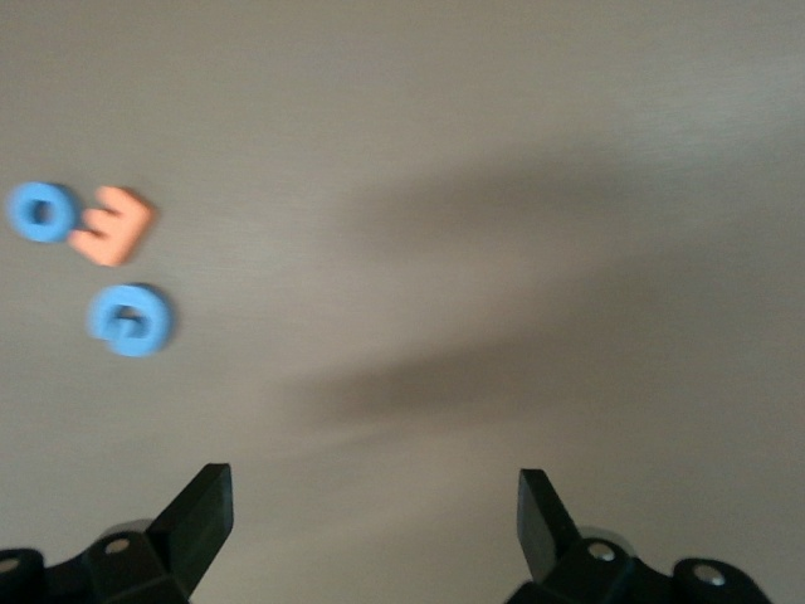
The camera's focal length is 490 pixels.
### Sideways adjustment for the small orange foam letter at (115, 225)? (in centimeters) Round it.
Left 12 cm.

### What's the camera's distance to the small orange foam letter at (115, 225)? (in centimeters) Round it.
21 cm.

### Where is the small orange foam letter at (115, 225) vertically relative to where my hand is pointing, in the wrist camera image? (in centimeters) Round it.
Up 9 cm.

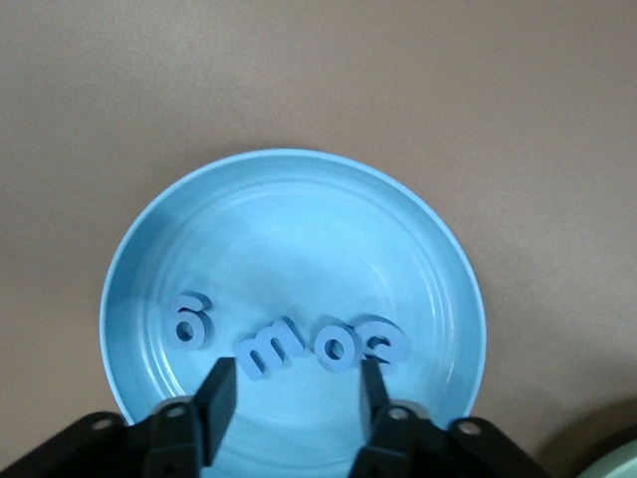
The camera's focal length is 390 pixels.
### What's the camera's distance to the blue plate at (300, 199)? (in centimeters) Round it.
20 cm.

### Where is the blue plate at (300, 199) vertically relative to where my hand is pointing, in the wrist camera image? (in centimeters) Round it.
Up 8 cm.

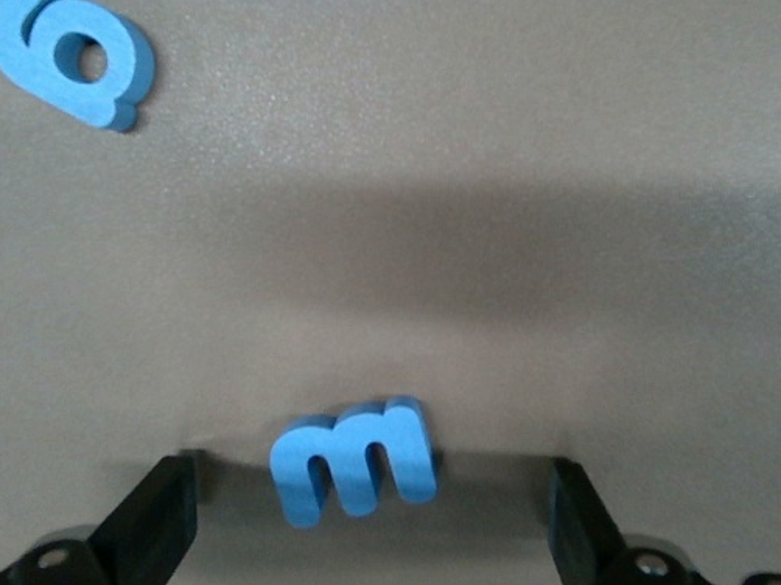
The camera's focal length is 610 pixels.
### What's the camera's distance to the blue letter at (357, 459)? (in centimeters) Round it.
14 cm.

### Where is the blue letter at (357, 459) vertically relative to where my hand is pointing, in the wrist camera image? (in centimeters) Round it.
Up 2 cm.

